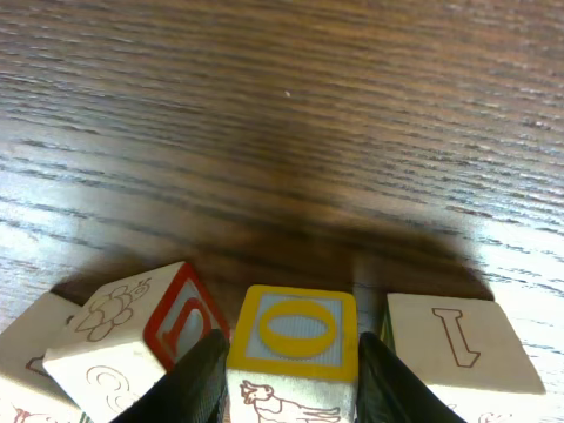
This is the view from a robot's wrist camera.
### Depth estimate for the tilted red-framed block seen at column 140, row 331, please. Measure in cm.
About 8.6 centimetres.

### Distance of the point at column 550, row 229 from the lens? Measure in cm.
About 9.2 centimetres.

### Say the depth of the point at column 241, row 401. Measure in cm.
About 8.2 centimetres.

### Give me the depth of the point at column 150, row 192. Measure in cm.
About 10.2 centimetres.

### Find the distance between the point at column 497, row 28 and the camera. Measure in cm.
About 7.5 centimetres.

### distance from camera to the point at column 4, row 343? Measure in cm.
About 10.6 centimetres.

